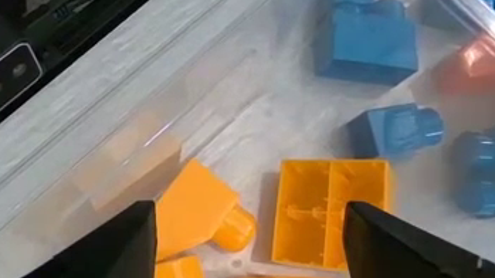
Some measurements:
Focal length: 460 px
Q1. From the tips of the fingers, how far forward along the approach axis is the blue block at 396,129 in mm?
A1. Approximately 198 mm.

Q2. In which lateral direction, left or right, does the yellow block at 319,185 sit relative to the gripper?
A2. Right, as far as I can tell.

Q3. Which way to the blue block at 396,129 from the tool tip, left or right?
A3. For the blue block at 396,129, it's right.

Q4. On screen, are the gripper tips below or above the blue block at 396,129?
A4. The gripper tips appear below the blue block at 396,129 in the image.

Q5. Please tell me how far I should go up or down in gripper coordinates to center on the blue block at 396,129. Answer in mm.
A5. In the end effector's frame, the vertical correction needed to align with the blue block at 396,129 is 38 mm down.

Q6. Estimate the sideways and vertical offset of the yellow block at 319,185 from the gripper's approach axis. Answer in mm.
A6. It's 56 mm right and 61 mm down in the gripper's frame.

